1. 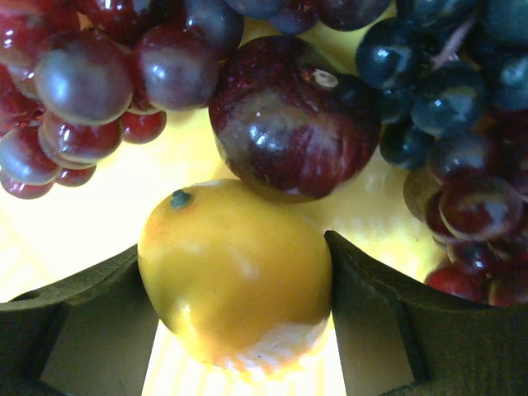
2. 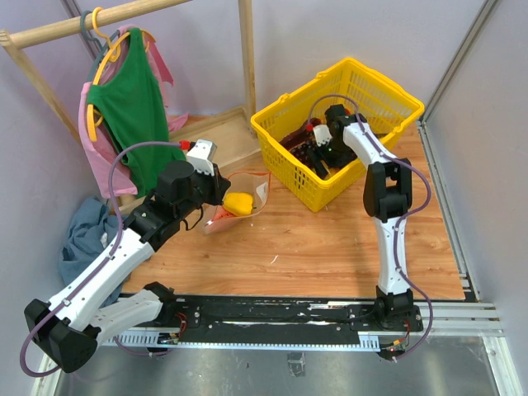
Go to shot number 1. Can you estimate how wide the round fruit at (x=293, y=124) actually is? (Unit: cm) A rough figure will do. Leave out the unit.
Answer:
5
